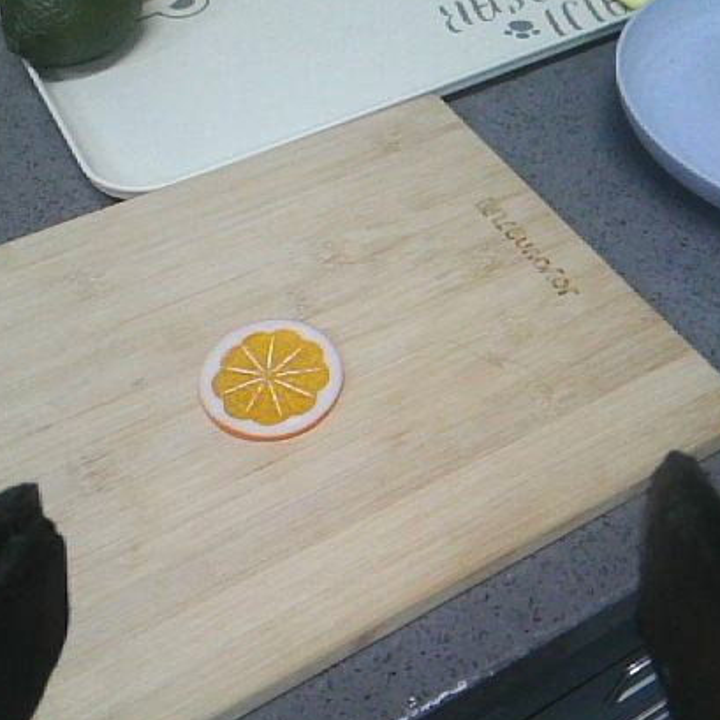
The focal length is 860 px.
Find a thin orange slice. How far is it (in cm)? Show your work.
Location: (270, 386)
Edge pixels: (199, 380), (342, 380)
Size in the image = 342 - 199 = 143 px
Physical size: about 5.7 cm
Depth = focal length * physical size / size in the image = 860 * 5.7 / 143 = 34.3 cm
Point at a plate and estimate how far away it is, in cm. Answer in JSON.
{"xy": [692, 53], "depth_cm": 48.2}
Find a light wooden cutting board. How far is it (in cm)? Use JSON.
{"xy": [520, 391], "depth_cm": 34.4}
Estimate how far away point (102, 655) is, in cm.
28.3
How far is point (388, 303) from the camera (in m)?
0.375
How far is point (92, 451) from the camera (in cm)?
32.9
